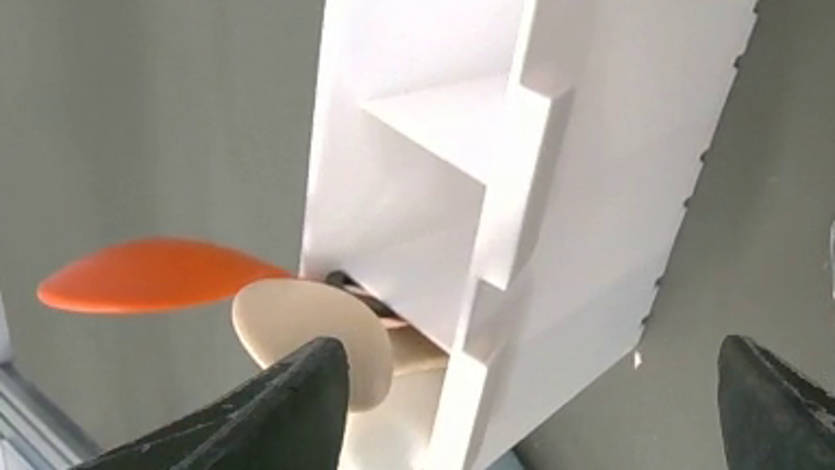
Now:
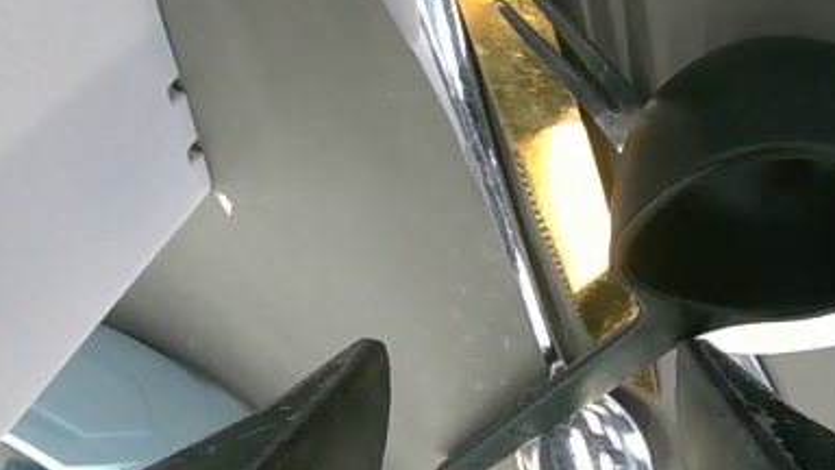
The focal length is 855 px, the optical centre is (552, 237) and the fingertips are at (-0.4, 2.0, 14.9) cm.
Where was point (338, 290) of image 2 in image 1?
[681, 444]
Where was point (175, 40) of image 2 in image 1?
[673, 255]
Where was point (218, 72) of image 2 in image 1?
[688, 282]
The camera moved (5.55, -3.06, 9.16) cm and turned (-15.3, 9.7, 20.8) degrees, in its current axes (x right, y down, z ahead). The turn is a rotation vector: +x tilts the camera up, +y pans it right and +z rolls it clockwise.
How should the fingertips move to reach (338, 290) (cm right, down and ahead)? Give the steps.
In image 1: (681, 444)
Lens distortion: small
With the camera's turn undone = (681, 444) rotated by (15.3, -9.7, -20.8) degrees = (558, 184)
Shift in x = 558 - 338 = 220 px
Pixels from centre = 558 - 552 = 6 px
Depth = (focal length * move right - pixels from centre * move ahead) / shift = (855 * 5.55 - 6 * 9.16) / 220 = (4745.25 - 54.96) / 220 = 4690.29 / 220 = 21.3 cm
Right of the camera = (x - centre x) * depth / focal length = (338 - 552) * 21.3 / 855 = -5.3 cm
Down from the camera = (y - centre y) * depth / focal length = (290 - 237) * 21.3 / 855 = 1.3 cm
From the fingertips = (right, down, depth) - fingertips = (-5.3, 1.3, 21.3) - (-0.4, 2.0, 14.9) = (-4.9, -0.7, 6.4) cm
Between the fingers? no
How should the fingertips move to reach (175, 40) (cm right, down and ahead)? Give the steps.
In image 1: (673, 255)
Lens distortion: small
With the camera's turn undone = (673, 255) rotated by (15.3, -9.7, -20.8) degrees = (488, 8)
Shift in x = 488 - 175 = 313 px
Pixels from centre = 488 - 552 = -64 px
Depth = (focal length * move right - pixels from centre * move ahead) / shift = (855 * 5.55 - (-64) * 9.16) / 313 = (4745.25 - (-586.24)) / 313 = 5331.49 / 313 = 17.0 cm
Right of the camera = (x - centre x) * depth / focal length = (175 - 552) * 17.0 / 855 = -7.5 cm
Down from the camera = (y - centre y) * depth / focal length = (40 - 237) * 17.0 / 855 = -3.9 cm
From the fingertips = (right, down, depth) - fingertips = (-7.5, -3.9, 17.0) - (-0.4, 2.0, 14.9) = (-7.1, -5.9, 2.1) cm
Between the fingers? no
